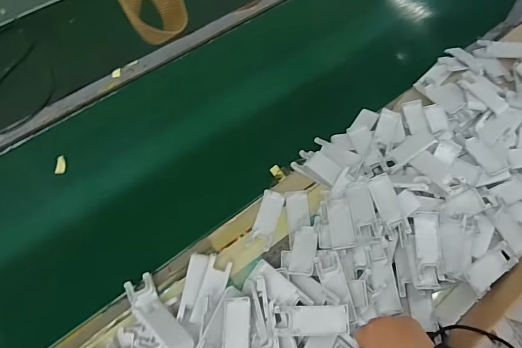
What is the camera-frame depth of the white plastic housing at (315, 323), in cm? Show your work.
Edges: (280, 323), (349, 322)
Physical span across the line of sight ≈ 9.8 cm
Apparent span = √((349 - 280)² + (323 - 322)²) = 69 px
Focal length ≈ 390 px
Distance = focal length · physical span / apparent span = 390 · 9.8 / 69 = 55.4 cm
